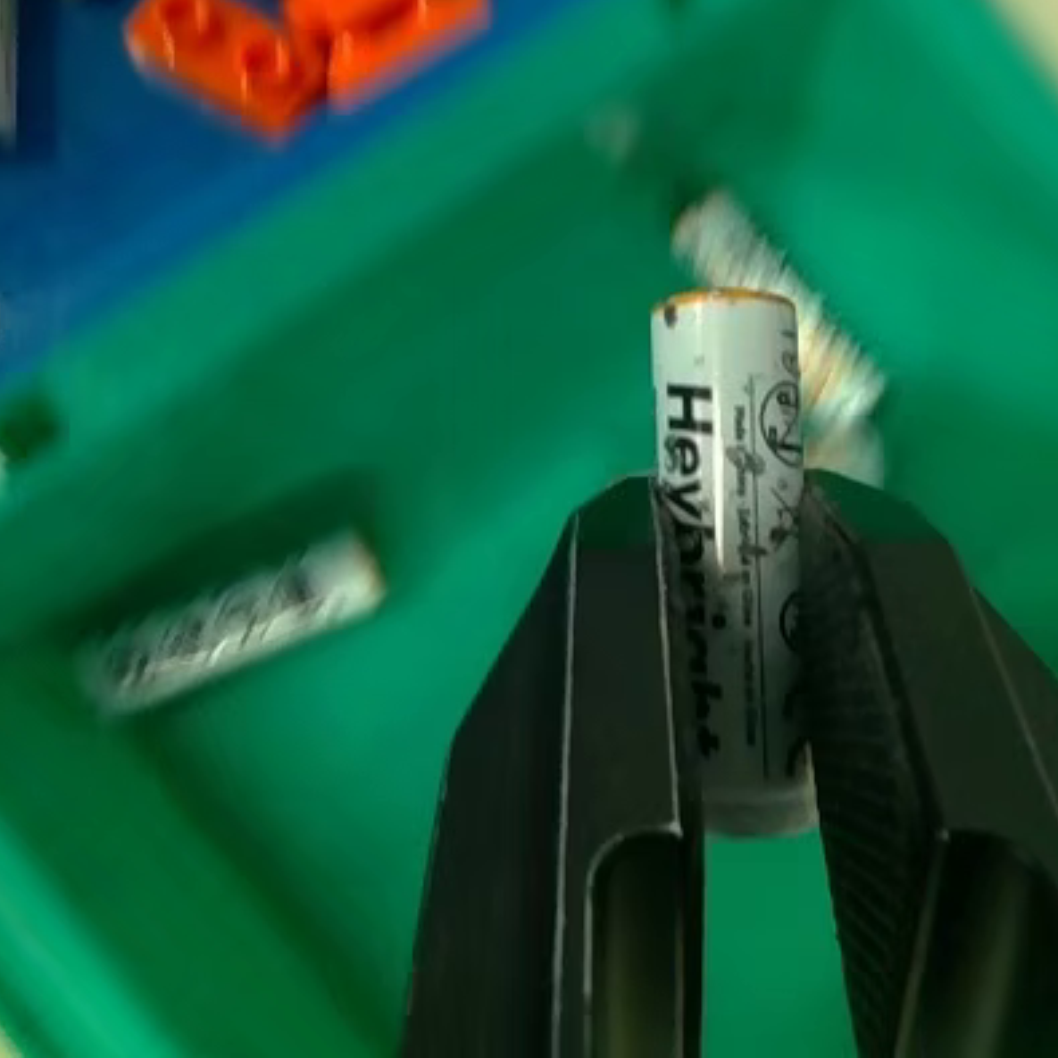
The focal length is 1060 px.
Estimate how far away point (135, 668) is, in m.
0.159
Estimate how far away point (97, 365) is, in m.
0.104
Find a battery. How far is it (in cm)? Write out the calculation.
Position in the image: (735, 550)
Edge pixels: (722, 289), (747, 835)
Apparent size = √((747 - 722)² + (835 - 289)²) = 547 px
Physical size ≈ 4.6 cm
Distance from the camera = focal length · physical size / apparent size = 1060 · 4.6 / 547 = 8.9 cm
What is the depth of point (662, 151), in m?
0.161
